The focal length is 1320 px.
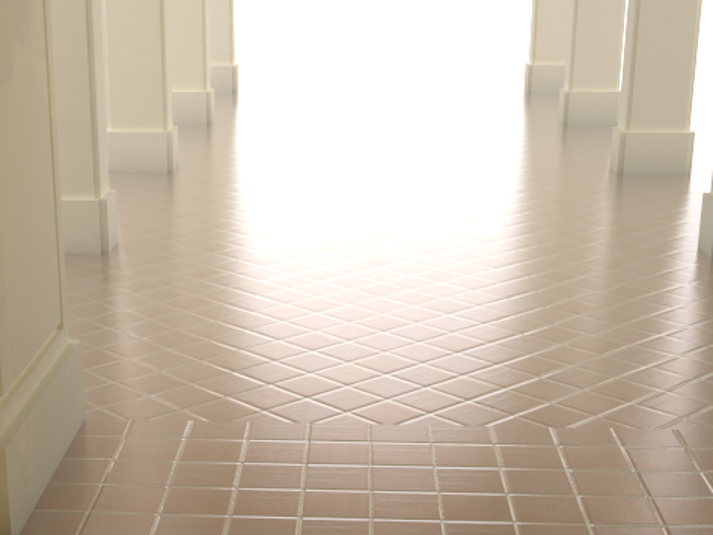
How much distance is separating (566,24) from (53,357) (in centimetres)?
1632

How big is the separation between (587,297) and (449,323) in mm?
1171

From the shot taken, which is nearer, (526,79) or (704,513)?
(704,513)

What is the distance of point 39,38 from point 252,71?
62.9 feet

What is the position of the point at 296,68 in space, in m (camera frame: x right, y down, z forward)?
(-1.16, -3.75, 25.45)

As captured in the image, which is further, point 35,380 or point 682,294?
point 682,294

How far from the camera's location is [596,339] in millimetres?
8111

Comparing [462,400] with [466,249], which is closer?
[462,400]

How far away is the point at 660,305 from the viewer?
8.92 meters

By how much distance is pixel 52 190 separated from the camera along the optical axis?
6.10 metres

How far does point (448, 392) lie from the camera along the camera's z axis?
710 cm

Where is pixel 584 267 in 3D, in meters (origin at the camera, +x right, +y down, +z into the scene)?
(1.67, 0.01, 9.93)

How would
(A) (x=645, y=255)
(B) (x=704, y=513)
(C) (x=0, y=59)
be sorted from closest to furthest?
(C) (x=0, y=59) < (B) (x=704, y=513) < (A) (x=645, y=255)

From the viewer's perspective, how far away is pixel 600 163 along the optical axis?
14.6 metres

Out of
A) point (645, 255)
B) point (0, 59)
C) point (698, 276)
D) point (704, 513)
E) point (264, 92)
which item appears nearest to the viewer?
point (0, 59)

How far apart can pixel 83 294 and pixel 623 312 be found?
361cm

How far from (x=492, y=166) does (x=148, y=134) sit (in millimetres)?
3666

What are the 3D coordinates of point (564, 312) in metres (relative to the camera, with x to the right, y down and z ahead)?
(1.34, 0.30, 8.70)

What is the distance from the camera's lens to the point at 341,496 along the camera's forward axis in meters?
5.71

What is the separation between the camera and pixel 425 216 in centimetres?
1175

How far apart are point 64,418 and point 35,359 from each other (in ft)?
1.32

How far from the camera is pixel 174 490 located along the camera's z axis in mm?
5732

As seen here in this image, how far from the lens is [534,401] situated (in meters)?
6.98
